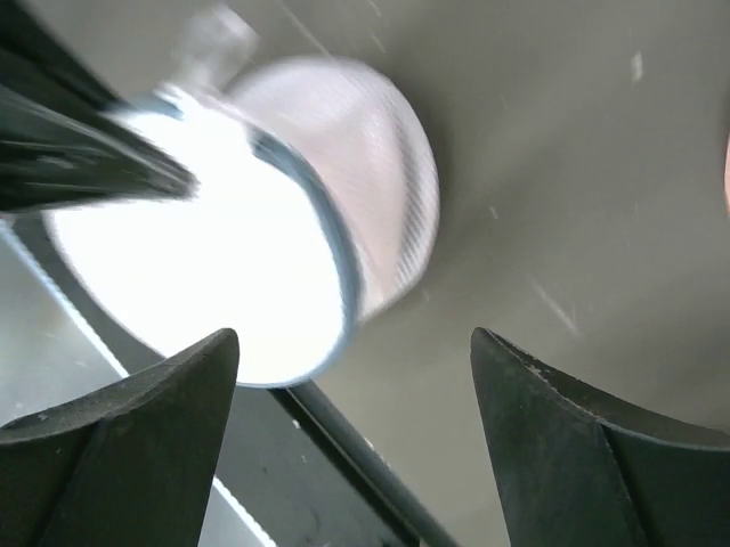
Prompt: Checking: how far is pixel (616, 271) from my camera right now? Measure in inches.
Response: Approximately 10.6 inches.

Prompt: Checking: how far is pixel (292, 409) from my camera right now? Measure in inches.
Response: Approximately 15.0 inches.

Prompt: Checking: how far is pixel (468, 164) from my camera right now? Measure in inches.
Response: Approximately 11.1 inches.

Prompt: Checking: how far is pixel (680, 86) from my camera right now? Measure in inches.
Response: Approximately 9.3 inches.

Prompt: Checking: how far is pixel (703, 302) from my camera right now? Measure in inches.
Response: Approximately 10.1 inches.

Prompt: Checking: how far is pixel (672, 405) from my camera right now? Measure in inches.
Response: Approximately 10.8 inches.

